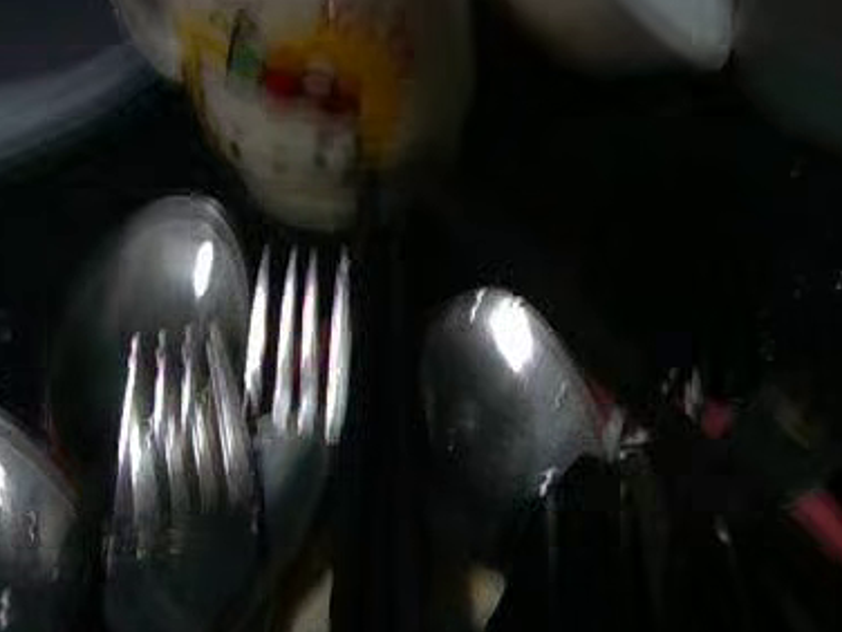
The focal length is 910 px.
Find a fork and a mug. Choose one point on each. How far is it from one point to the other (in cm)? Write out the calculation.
Fork: at (182, 556), depth ≈ 17.1 cm
Mug: at (303, 63), depth ≈ 23.5 cm
Difference in the image plane ≈ 11.4 cm
Depth difference = 23.5 − 17.1 = 6.4 cm
Straight-line distance = √(difference in the image plane² + depth difference²) = √(11.4² + 6.4²) = 13.1 cm
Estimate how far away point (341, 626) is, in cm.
11.6
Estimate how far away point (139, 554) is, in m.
0.172
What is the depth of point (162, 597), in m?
0.167
